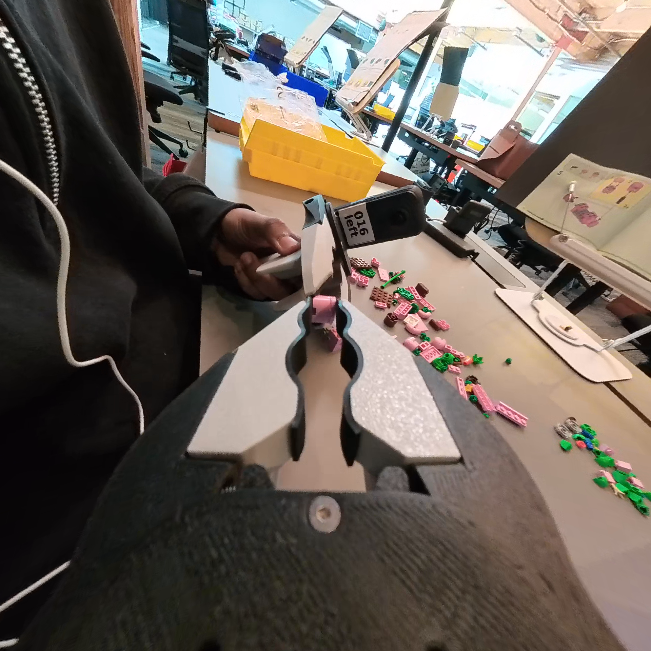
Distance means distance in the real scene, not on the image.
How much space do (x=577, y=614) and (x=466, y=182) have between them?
2766 millimetres

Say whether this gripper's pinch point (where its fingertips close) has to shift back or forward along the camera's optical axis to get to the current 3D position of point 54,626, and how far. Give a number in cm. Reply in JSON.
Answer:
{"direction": "back", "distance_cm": 11.2}

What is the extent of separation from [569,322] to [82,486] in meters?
0.766

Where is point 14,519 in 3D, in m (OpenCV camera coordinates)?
(-0.143, 0.089, 0.125)

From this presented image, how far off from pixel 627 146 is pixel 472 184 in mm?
2161

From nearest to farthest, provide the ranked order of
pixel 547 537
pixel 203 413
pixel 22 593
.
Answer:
1. pixel 547 537
2. pixel 203 413
3. pixel 22 593

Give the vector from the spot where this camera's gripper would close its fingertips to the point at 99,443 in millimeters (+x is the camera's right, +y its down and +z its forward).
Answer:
(-129, 82, 3)

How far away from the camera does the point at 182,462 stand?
6.2 cm

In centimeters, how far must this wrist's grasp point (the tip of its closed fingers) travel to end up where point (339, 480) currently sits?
13.4

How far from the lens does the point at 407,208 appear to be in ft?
0.822

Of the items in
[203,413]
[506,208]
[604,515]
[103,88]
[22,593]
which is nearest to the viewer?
[203,413]

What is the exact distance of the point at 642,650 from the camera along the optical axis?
0.600 ft

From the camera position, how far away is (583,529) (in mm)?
234

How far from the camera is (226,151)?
620mm

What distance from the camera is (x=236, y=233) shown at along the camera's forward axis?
24.9 centimetres

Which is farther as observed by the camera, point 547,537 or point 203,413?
point 203,413

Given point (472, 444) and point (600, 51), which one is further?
point (600, 51)

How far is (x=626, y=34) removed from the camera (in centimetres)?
450.7

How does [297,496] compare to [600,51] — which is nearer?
[297,496]

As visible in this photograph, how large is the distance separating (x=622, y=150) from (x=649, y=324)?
1849mm

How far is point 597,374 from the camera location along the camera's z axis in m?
0.437

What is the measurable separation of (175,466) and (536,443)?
35.5cm

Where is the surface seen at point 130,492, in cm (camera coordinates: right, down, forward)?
(-4.0, 3.5, 5.6)

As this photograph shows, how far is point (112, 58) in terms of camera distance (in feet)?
0.621

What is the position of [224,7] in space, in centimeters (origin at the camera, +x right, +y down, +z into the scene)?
(-158.1, -496.7, 426.8)

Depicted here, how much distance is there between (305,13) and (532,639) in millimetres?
7172

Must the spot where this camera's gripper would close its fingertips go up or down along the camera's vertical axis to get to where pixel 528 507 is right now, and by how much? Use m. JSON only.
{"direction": "down", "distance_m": 0.051}
